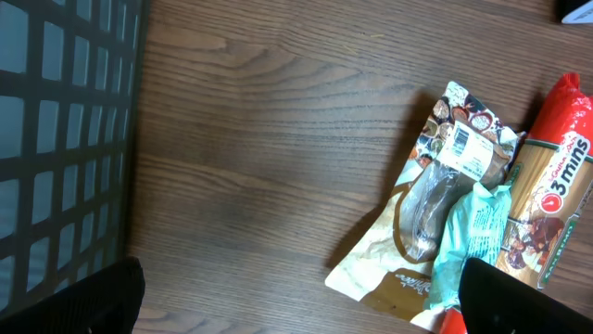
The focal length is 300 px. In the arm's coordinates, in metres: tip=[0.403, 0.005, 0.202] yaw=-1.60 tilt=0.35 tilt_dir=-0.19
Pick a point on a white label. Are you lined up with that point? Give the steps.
White label: pixel (466, 152)
Where the gripper would land: (284, 178)
Error right in the picture ≈ 0.162 m
Error up in the picture ≈ 0.031 m
Picture right, in the arm's axes = (cos(yaw), sin(yaw)) = (cos(-1.60), sin(-1.60)) = (-0.029, -1.000)
Picture up, in the arm's axes = (-sin(yaw), cos(yaw)) = (1.000, -0.029)
Move = error right · picture right + error up · picture up = 0.162 · (-0.029, -1.000) + 0.031 · (1.000, -0.029) = (0.026, -0.163) m
New position = tip + move = (0.403, 0.005) + (0.026, -0.163) = (0.429, -0.158) m
Length of the move = √(0.026² + (-0.163)²) = 0.165 m
Lined up (within 0.02 m)? 0.165 ≥ 0.02, so no
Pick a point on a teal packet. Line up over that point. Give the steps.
Teal packet: pixel (478, 213)
Where the gripper would land: (284, 178)
Error right in the picture ≈ 0.170 m
Error up in the picture ≈ -0.022 m
Picture right, in the arm's axes = (cos(yaw), sin(yaw)) = (cos(-1.60), sin(-1.60)) = (-0.029, -1.000)
Picture up, in the arm's axes = (-sin(yaw), cos(yaw)) = (1.000, -0.029)
Move = error right · picture right + error up · picture up = 0.170 · (-0.029, -1.000) + (-0.022) · (1.000, -0.029) = (-0.027, -0.169) m
New position = tip + move = (0.403, 0.005) + (-0.027, -0.169) = (0.376, -0.164) m
Length of the move = √((-0.027)² + (-0.169)²) = 0.171 m
Lined up already (within 0.02 m)? 0.171 ≥ 0.02, so no
